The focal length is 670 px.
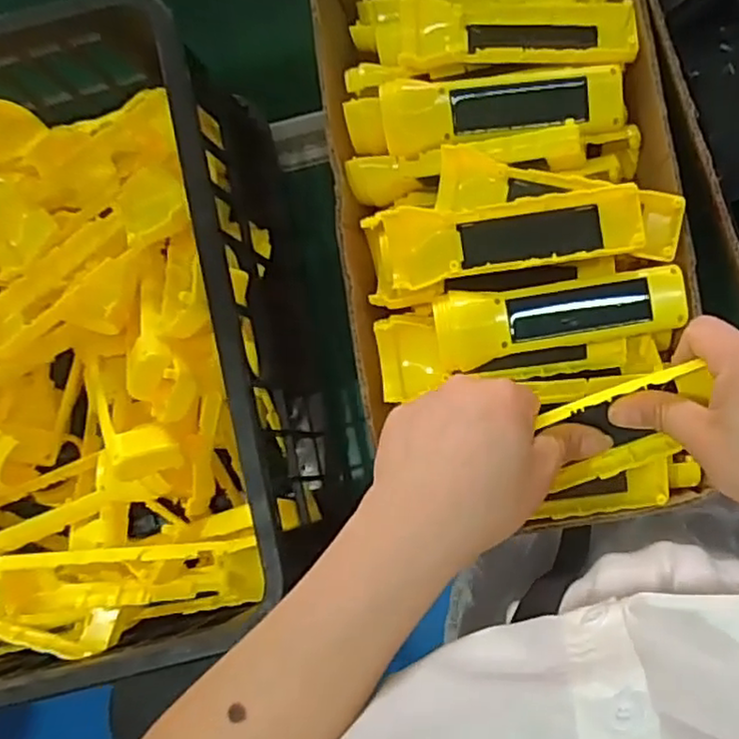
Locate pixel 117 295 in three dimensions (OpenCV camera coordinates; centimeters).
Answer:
(-15.5, -4.7, 50.3)

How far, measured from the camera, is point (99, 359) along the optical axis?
0.544m

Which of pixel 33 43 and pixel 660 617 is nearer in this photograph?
pixel 660 617

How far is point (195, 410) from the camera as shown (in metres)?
0.470

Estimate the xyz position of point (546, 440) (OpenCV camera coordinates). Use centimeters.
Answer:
(9.0, 3.6, 31.8)

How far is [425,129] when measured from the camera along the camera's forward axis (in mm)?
470

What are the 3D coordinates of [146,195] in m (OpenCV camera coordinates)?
(-0.140, -0.117, 0.521)

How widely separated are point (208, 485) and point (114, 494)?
0.055 metres

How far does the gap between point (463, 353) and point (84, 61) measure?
13.30 inches

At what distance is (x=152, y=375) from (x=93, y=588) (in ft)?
0.469

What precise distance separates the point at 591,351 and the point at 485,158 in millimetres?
149

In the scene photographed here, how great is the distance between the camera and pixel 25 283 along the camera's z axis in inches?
20.71

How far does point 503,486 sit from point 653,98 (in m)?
0.317

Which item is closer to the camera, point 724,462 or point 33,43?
point 724,462

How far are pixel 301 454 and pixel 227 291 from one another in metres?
0.147

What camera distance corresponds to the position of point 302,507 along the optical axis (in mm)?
469

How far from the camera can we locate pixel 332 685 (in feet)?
0.856

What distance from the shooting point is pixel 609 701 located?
204 millimetres

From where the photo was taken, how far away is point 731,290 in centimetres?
40.1

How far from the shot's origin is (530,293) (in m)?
0.429
